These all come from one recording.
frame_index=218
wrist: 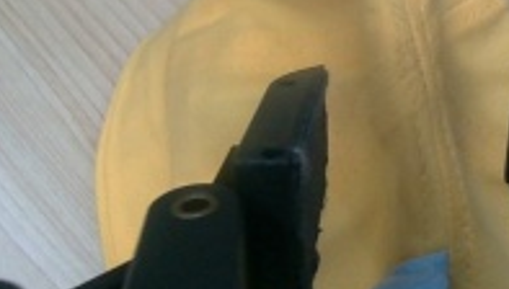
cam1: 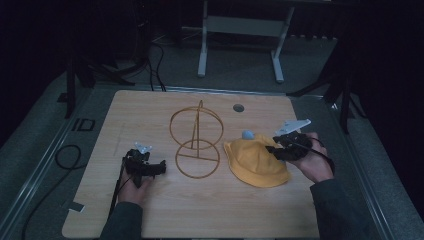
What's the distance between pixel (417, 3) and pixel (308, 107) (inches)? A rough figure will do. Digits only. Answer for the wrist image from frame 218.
2
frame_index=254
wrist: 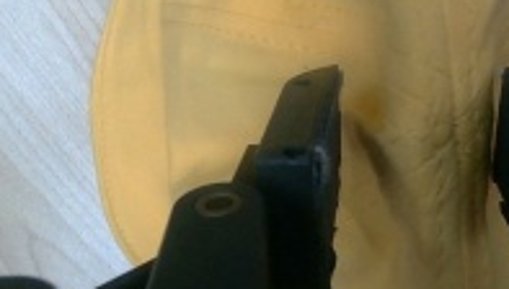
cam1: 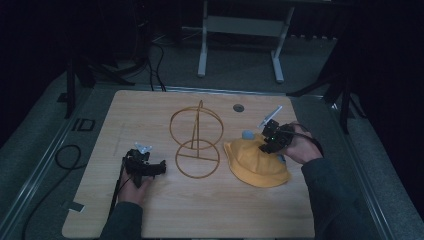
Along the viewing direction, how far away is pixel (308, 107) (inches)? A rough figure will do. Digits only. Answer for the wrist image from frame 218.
3
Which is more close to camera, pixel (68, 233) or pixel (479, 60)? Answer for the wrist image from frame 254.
pixel (479, 60)
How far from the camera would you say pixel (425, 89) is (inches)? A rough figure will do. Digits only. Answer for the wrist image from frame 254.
3
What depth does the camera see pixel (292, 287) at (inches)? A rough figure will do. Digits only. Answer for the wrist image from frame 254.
3
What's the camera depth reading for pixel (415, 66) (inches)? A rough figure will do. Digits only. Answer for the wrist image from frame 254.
3
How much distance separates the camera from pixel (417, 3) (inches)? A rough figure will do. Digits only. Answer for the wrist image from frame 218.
5
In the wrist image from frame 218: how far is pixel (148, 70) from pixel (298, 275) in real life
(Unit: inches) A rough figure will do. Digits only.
7
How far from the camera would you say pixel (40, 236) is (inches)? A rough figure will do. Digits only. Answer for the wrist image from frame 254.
9
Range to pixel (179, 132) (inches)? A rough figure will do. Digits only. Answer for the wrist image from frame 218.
8
